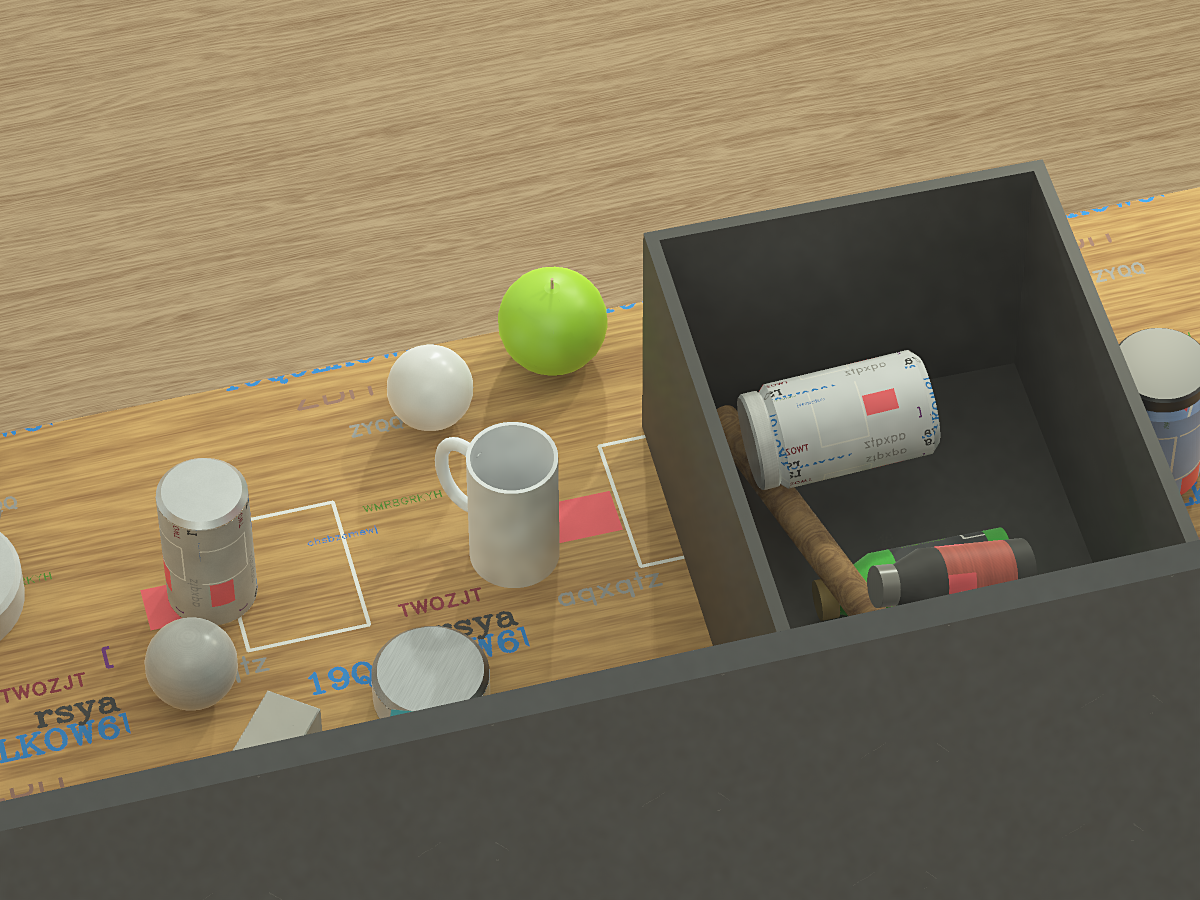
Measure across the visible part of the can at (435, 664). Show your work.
Physical size ≈ 8.3 cm
Edges: (371, 678), (484, 654)
Apparent size = sqrt((484 - 371)^2 + (678 - 654)^2) = 116 px
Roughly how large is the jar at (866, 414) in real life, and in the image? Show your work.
Physical size ≈ 14.1 cm
Edges: (744, 443), (934, 398)
Apparent size = sqrt((934 - 744)^2 + (443 - 398)^2) = 195 px
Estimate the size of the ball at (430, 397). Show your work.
Physical size ≈ 6.4 cm
Edges: (430, 345), (430, 430)
Apparent size = 430 - 345 = 85 px
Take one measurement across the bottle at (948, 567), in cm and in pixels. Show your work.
Physical size ≈ 12.0 cm
Edges: (867, 585), (1032, 550)
Apparent size = sqrt((1032 - 867)^2 + (585 - 550)^2) = 169 px
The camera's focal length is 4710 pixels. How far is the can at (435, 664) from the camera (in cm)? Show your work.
Distance from the camera = focal length * physical size / apparent size = 4710 * 8.3 / 116 = 337.0 cm
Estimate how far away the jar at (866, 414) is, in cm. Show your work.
Distance from the camera = focal length * physical size / apparent size = 4710 * 14.1 / 195 = 340.6 cm
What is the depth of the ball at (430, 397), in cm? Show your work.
Distance from the camera = focal length * physical size / apparent size = 4710 * 6.4 / 85 = 354.6 cm
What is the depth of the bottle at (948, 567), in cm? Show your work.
Distance from the camera = focal length * physical size / apparent size = 4710 * 12.0 / 169 = 334.4 cm
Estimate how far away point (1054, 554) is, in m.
3.477
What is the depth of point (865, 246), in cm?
344.4
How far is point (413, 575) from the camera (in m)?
3.470
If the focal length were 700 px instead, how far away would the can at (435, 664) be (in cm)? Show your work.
Distance from the camera = focal length * physical size / apparent size = 700 * 8.3 / 116 = 50.1 cm
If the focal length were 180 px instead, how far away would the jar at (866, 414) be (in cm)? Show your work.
Distance from the camera = focal length * physical size / apparent size = 180 * 14.1 / 195 = 13.0 cm
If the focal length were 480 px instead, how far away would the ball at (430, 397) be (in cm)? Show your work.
Distance from the camera = focal length * physical size / apparent size = 480 * 6.4 / 85 = 36.1 cm
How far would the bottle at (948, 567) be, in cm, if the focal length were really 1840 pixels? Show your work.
Distance from the camera = focal length * physical size / apparent size = 1840 * 12.0 / 169 = 130.7 cm
